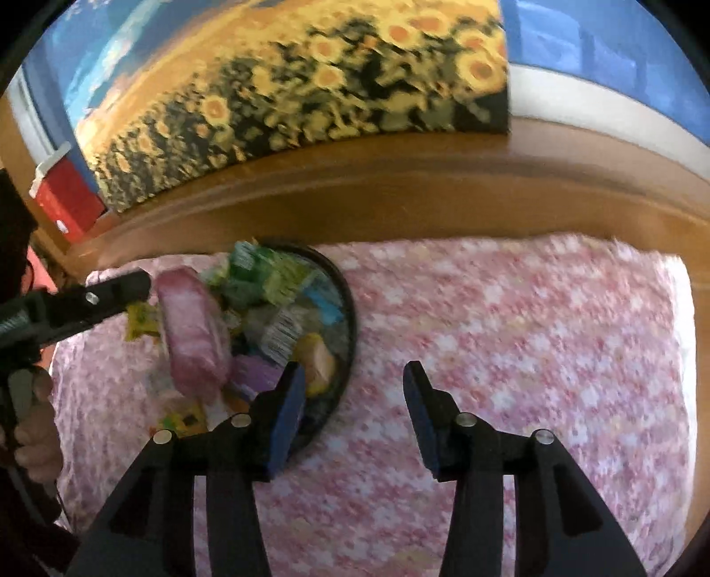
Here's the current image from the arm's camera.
How far are the spot at pixel column 525, row 215 and the small yellow-orange snack near column 317, row 362 from each other? Answer: ~0.152 m
Tell me how far into the scene the pink floral cloth near column 510, row 337 sits, measured from the camera. Answer: ~0.144 m
Please tell me the depth of the small yellow-orange snack near column 317, row 362 as seen from the camera. Answer: ~0.137 m
So how far away from us is the spot at pixel column 499, row 253 in this picture? Answer: ~0.152 m
